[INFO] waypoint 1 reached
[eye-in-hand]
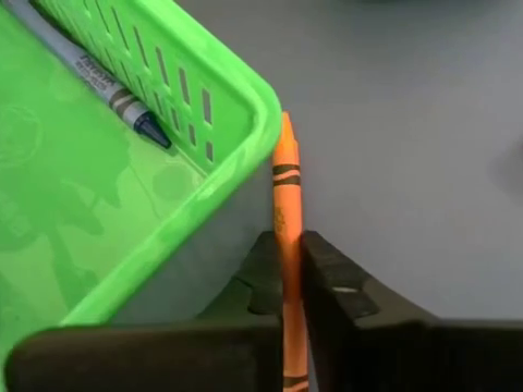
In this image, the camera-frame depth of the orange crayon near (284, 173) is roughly 0.103 meters.
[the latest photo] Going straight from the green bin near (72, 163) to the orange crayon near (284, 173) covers 0.063 meters.
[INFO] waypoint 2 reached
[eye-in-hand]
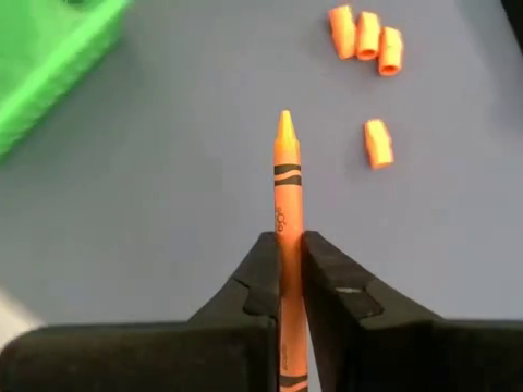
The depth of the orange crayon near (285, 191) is 0.103 meters.
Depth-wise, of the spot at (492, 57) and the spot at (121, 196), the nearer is the spot at (121, 196).
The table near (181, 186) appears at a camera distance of 0.172 meters.
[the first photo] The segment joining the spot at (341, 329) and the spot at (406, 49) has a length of 0.091 meters.
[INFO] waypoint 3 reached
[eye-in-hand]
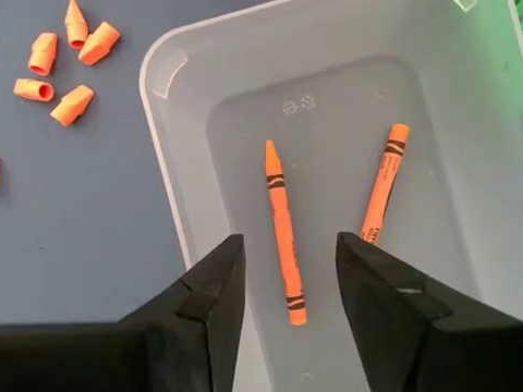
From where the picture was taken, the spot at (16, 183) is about 0.194 meters away.
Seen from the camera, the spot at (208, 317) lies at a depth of 0.060 meters.
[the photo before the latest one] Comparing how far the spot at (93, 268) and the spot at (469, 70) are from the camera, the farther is the spot at (469, 70).
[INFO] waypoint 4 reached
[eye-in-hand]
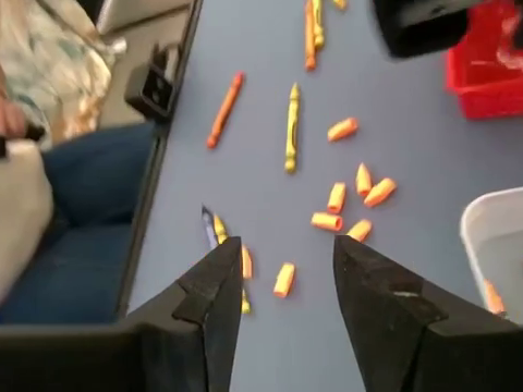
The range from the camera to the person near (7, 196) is 0.552 meters.
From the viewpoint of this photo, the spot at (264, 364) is 0.264 meters away.
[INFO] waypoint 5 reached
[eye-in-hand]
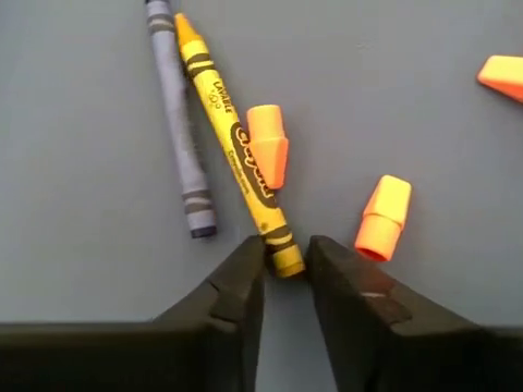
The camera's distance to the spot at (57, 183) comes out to 0.117 meters.
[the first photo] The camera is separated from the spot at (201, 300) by 0.100 meters.
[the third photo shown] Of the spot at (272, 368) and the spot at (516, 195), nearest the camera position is the spot at (516, 195).
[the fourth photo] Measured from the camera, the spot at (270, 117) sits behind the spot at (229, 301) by 0.269 meters.
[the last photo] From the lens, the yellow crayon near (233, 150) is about 0.104 meters away.
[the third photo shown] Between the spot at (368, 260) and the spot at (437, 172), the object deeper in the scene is the spot at (437, 172).
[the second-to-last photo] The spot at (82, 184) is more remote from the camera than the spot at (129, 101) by 0.242 meters.
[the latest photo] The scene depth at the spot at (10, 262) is 0.116 meters.
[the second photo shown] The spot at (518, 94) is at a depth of 0.207 meters.
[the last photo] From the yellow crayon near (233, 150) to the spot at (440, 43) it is 0.068 meters.
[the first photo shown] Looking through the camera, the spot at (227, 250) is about 0.103 meters away.
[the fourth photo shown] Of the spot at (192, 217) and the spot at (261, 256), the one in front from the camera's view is the spot at (261, 256).
